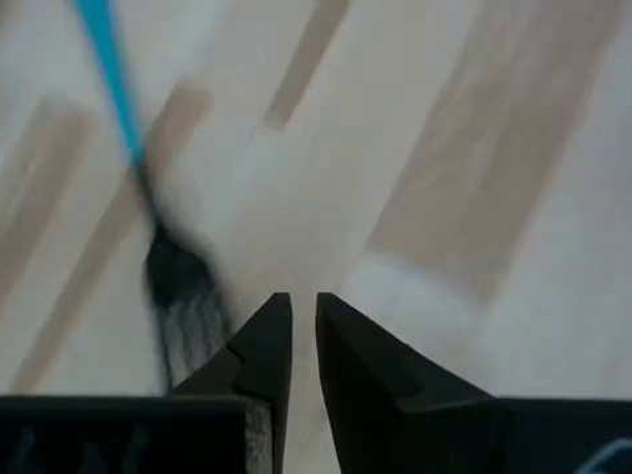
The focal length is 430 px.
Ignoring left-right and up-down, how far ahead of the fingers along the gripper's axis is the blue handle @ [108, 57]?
Something like 10.0 cm.
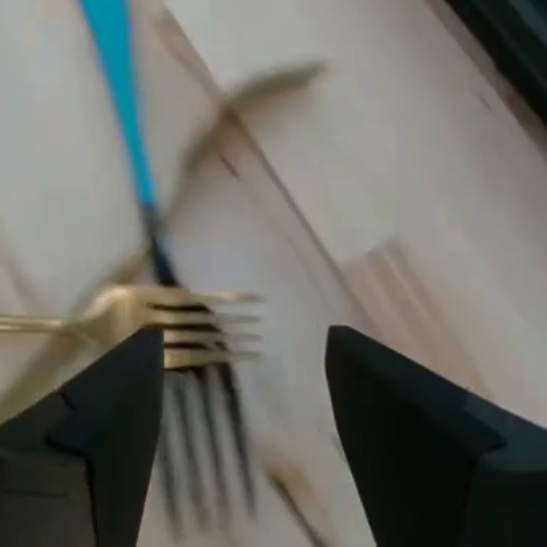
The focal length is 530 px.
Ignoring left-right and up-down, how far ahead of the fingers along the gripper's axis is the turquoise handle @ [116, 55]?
Something like 11.2 cm.
